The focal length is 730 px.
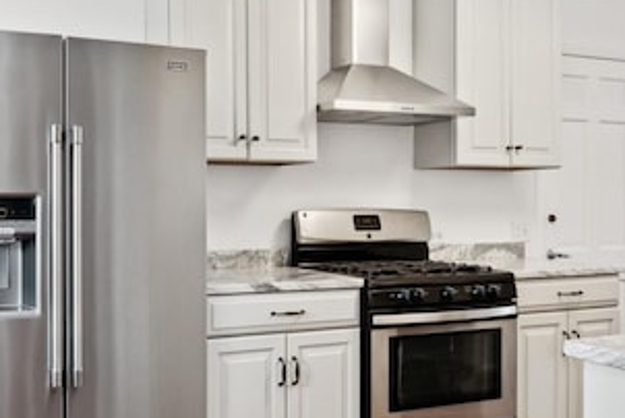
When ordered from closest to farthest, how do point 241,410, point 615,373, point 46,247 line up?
point 615,373, point 46,247, point 241,410

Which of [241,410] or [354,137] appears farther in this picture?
[354,137]

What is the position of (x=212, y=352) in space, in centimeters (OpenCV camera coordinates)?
(-38, 54, 269)

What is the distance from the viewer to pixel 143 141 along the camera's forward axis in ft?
7.99

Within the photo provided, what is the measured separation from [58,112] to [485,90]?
2.26 m

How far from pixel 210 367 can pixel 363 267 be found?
3.04ft

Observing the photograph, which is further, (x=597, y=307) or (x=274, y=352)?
(x=597, y=307)

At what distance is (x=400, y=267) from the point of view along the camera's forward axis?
3391 mm

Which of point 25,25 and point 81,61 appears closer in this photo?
point 81,61

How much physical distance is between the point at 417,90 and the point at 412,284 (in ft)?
3.11

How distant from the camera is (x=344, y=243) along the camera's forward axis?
3592mm

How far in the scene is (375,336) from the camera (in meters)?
3.05

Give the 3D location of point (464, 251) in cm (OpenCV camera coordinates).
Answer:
(78, 23, 407)

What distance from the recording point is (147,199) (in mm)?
2440

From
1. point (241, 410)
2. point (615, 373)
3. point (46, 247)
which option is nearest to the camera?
point (615, 373)

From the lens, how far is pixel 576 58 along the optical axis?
4478 mm

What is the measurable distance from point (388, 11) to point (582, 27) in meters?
1.48

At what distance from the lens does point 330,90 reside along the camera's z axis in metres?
3.38

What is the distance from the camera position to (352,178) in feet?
12.3

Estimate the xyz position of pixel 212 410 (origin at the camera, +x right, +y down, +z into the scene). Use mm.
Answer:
(-378, 755, 2685)

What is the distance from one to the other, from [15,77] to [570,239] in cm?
333

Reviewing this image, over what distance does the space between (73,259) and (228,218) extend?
1.17 meters

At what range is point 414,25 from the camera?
3.94 meters
